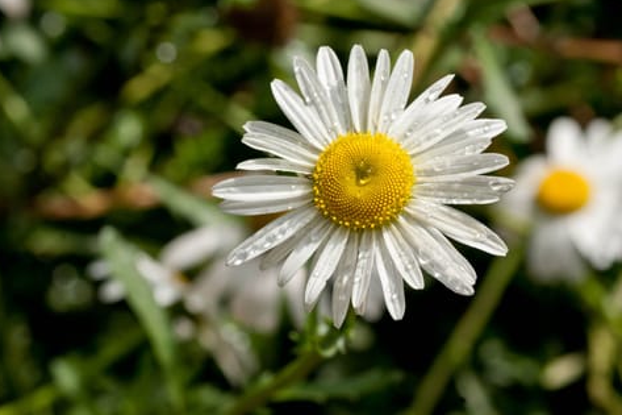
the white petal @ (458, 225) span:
0.7 inches
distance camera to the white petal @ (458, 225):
9.0 inches
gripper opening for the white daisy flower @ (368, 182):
1.9 inches
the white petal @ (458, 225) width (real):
0.2 inches
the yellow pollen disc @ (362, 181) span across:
0.7 inches
